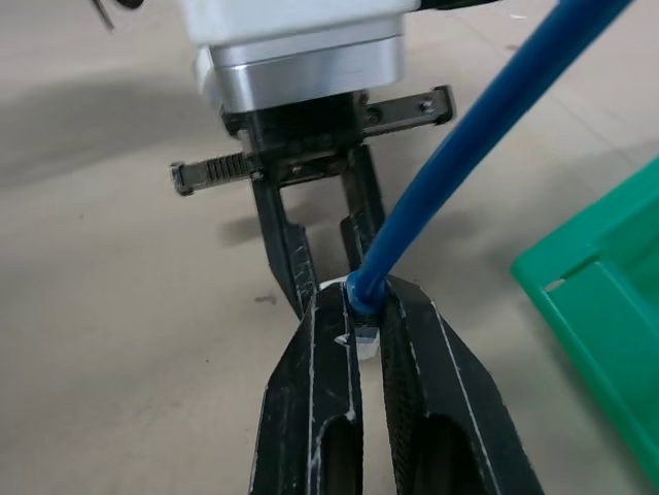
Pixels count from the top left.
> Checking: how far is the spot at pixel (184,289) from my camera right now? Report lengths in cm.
16.6 cm.
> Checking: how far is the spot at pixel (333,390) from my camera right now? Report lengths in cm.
6.2 cm.
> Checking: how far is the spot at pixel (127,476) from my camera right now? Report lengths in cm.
12.8 cm.
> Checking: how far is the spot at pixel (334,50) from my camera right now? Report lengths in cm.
10.2 cm.
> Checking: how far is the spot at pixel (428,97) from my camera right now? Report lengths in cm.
15.7 cm.
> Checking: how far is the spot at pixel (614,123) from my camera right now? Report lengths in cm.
22.3 cm.
